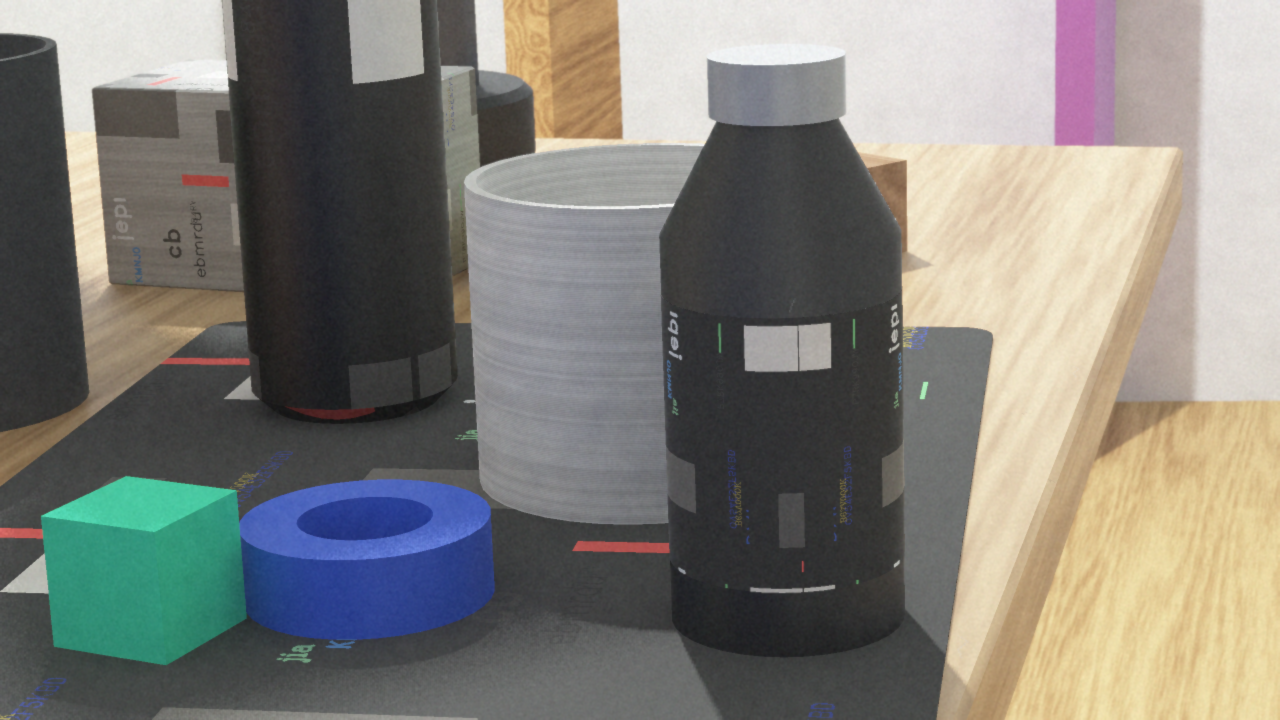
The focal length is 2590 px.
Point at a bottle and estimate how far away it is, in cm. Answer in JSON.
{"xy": [783, 370], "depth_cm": 54.9}
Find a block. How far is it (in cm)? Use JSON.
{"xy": [144, 569], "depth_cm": 57.0}
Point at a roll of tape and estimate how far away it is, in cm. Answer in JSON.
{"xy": [371, 573], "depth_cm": 58.1}
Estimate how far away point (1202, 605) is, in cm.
276.4
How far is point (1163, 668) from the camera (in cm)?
259.7
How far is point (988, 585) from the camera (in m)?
0.608
